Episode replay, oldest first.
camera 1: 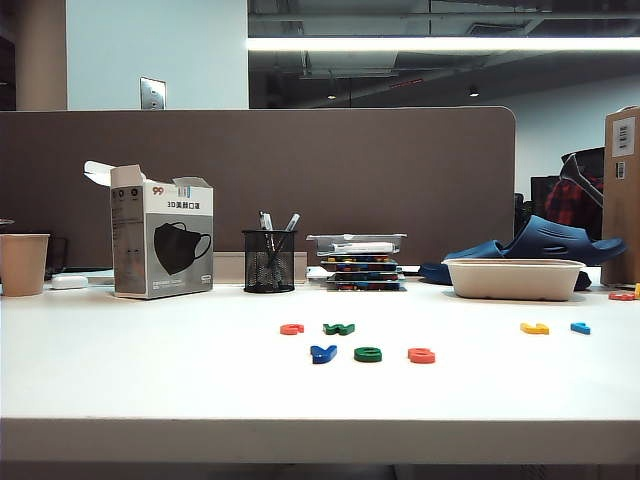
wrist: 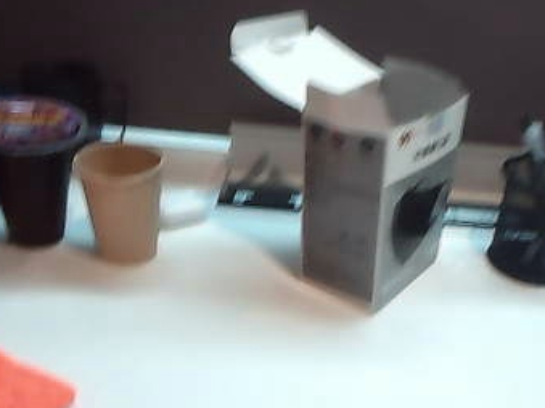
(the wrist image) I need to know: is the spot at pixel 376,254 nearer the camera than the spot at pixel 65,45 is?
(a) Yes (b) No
(a)
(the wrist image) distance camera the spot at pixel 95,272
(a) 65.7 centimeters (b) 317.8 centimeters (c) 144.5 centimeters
(a)
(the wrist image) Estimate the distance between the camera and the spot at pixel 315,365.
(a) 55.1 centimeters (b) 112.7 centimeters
(a)
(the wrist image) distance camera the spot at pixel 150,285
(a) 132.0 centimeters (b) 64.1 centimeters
(b)
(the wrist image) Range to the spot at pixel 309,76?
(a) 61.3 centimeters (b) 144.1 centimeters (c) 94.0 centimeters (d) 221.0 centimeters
(a)
